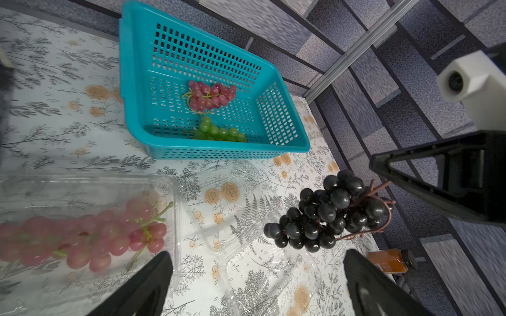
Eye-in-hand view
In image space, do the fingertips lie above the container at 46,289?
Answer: yes
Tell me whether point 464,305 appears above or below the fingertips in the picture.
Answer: below
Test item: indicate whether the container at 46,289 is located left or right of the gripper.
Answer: left
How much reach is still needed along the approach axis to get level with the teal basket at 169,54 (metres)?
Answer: 0.353
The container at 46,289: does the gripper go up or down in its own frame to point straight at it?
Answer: down
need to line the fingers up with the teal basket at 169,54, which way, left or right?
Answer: left
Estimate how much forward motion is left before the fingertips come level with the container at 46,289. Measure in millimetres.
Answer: 44
